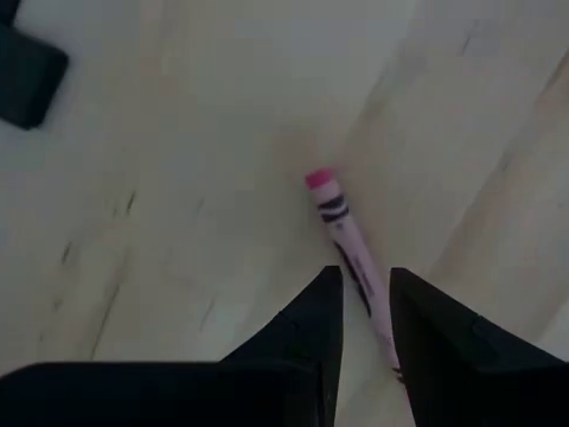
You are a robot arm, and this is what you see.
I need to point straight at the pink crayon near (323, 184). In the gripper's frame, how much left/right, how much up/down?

It's 1.3 cm left and 2.3 cm up.

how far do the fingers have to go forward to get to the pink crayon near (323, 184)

Around 2.0 cm to go.

